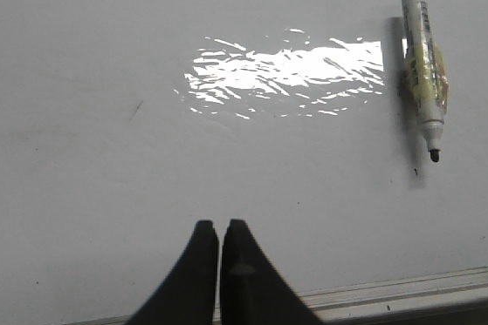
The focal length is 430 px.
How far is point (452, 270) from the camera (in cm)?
26.2
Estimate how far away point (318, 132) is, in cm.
29.2
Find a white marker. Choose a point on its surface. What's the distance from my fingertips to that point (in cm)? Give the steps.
Where the fingertips would meet: at (219, 251), depth ≈ 11.6 cm
White marker: at (426, 81), depth ≈ 28.3 cm
Ahead = object depth − fingertip depth = 28.3 − 11.6 = 16.7 cm
Right of the fingertips ≈ 13.5 cm
Down from the fingertips ≈ -6.4 cm
Straight-line distance = √(ahead² + right² + down²) = √(16.7² + 13.5² + (-6.4)²) = 22.4 cm
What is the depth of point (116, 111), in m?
0.29
